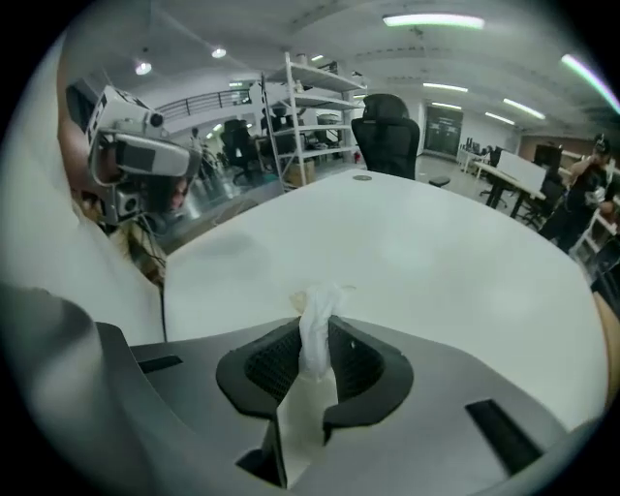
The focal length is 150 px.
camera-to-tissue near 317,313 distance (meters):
0.104
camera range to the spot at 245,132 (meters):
2.287
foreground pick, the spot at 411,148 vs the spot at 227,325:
spot at 227,325
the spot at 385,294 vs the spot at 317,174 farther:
spot at 317,174
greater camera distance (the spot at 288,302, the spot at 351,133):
spot at 351,133
